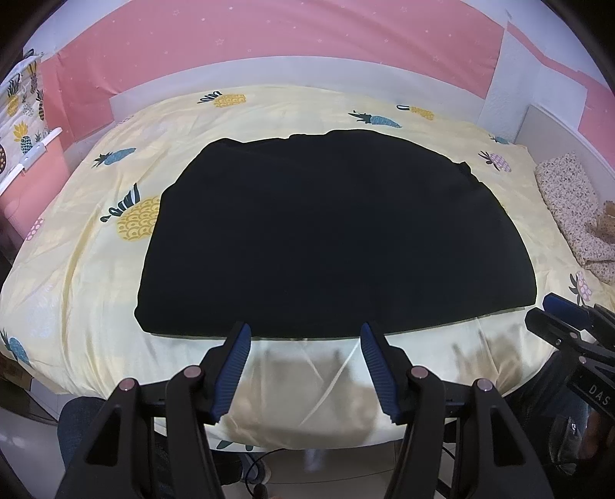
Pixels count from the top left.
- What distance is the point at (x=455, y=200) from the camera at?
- 27.0 centimetres
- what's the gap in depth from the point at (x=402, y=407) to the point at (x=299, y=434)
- 11.3 centimetres
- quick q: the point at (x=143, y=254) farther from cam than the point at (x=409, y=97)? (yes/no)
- no
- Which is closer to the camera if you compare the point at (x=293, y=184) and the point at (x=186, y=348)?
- the point at (x=186, y=348)
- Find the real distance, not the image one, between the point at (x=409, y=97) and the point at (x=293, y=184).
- 86.7 centimetres
